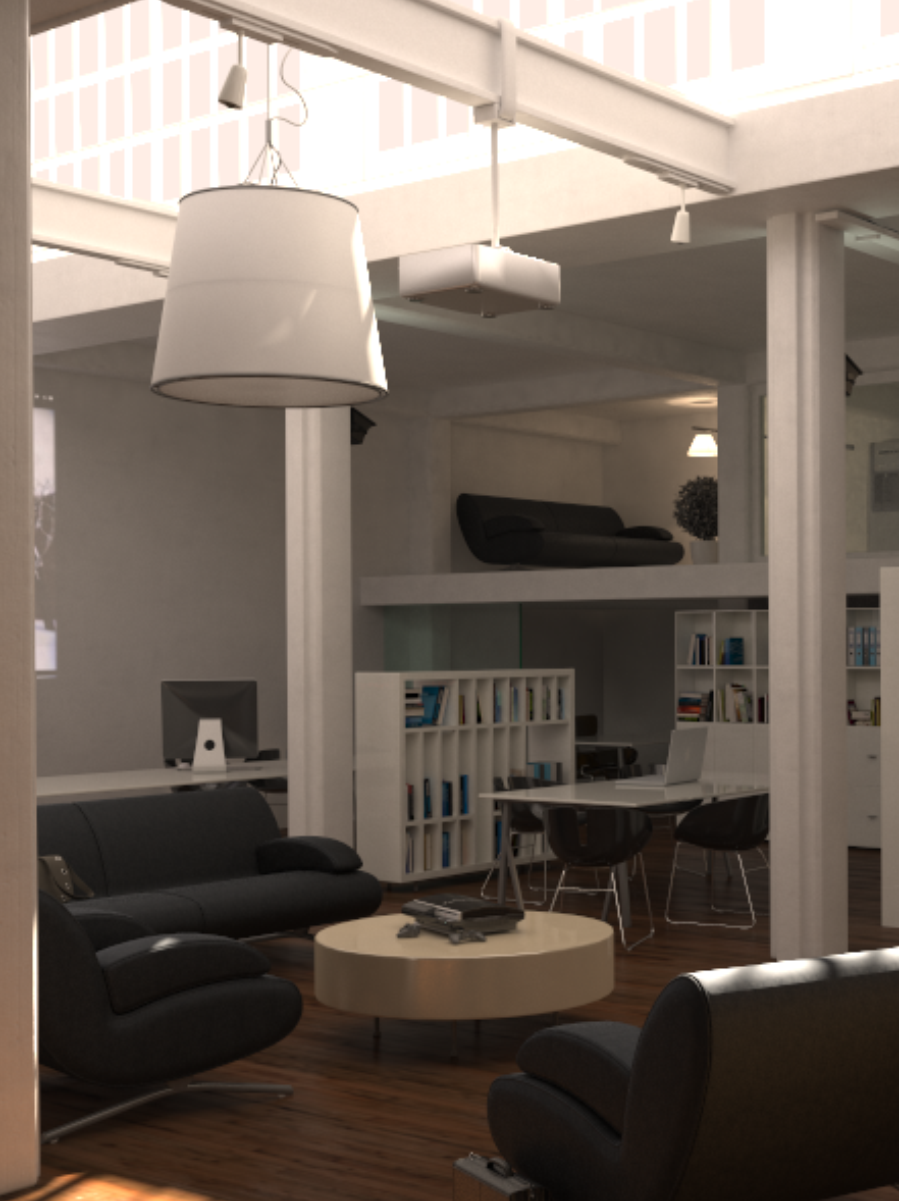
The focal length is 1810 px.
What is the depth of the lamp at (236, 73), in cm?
829.3
